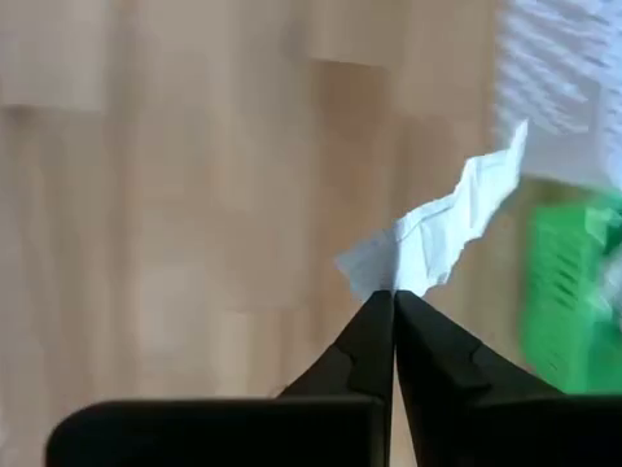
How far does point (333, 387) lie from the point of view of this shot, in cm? 5.9 cm
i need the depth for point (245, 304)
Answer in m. 0.204 m
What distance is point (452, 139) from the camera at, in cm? 21.1 cm
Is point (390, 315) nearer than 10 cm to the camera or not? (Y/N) Y
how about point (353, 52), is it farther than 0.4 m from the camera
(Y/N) N
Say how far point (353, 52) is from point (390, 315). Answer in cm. 14.8 cm
